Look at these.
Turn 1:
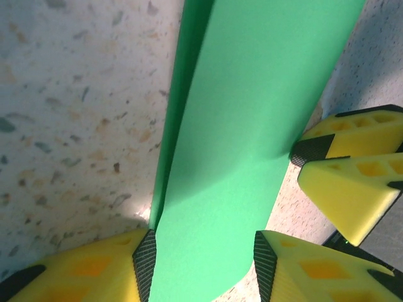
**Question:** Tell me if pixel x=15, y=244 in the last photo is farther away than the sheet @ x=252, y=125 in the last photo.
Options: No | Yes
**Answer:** No

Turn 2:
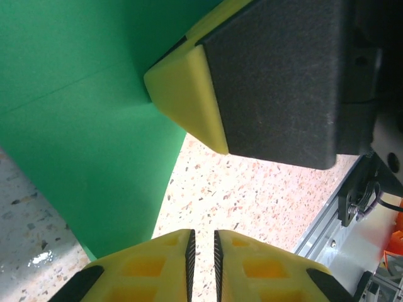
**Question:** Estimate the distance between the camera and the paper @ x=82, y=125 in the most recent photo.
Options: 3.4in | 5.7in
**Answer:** 3.4in

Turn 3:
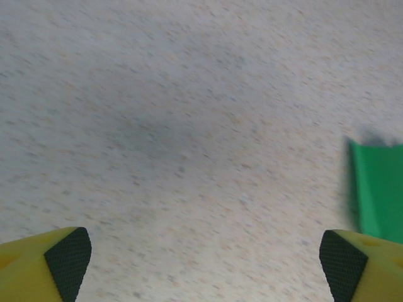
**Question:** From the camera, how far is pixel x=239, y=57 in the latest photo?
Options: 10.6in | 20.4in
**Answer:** 10.6in

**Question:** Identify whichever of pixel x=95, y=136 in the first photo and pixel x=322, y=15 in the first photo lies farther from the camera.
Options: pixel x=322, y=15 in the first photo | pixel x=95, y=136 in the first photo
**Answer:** pixel x=322, y=15 in the first photo

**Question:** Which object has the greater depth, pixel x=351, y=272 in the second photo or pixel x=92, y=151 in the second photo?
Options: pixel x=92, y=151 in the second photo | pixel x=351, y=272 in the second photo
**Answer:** pixel x=351, y=272 in the second photo

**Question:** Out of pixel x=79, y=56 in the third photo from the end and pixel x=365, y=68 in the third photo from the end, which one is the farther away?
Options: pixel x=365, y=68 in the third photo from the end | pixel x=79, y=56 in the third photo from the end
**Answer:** pixel x=365, y=68 in the third photo from the end

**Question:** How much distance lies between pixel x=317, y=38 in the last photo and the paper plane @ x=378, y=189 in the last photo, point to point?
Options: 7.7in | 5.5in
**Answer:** 7.7in

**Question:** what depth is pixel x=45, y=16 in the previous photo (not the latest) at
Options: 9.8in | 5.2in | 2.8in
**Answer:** 2.8in

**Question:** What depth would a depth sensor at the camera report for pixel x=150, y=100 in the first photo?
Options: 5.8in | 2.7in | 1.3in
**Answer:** 2.7in

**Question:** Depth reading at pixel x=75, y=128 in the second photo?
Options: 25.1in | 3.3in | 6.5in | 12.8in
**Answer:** 3.3in

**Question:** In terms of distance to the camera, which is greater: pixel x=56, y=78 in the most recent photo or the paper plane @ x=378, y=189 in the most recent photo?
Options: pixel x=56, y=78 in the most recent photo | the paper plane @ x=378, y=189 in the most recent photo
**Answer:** the paper plane @ x=378, y=189 in the most recent photo

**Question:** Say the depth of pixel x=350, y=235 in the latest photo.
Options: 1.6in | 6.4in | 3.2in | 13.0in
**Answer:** 3.2in

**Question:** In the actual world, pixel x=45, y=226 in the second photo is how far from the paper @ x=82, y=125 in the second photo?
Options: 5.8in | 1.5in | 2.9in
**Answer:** 1.5in

